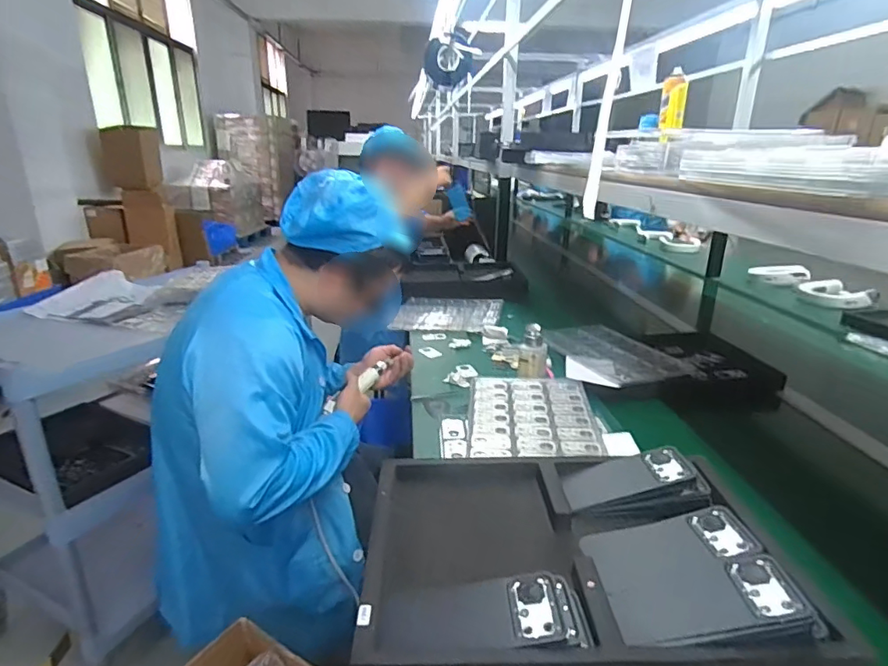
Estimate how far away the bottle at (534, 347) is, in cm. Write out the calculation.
Edges: (532, 323), (532, 378)
Real size ≈ 12.3 cm
Apparent size = 378 - 323 = 55 px
Focal length ≈ 510 px
Depth = focal length × real size / apparent size = 510 × 12.3 / 55 = 114.1 cm
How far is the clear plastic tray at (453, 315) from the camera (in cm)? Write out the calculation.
Edges: (396, 315), (501, 316)
Real size ≈ 32.8 cm
Apparent size = √((501 - 396)² + (316 - 315)²) = 105 px
Depth = focal length × real size / apparent size = 510 × 32.8 / 105 = 159.3 cm
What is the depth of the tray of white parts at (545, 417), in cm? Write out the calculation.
Edges: (468, 418), (597, 419)
Real size ≈ 24.4 cm
Apparent size = √((597 - 468)² + (419 - 418)²) = 129 px
Depth = focal length × real size / apparent size = 510 × 24.4 / 129 = 96.5 cm
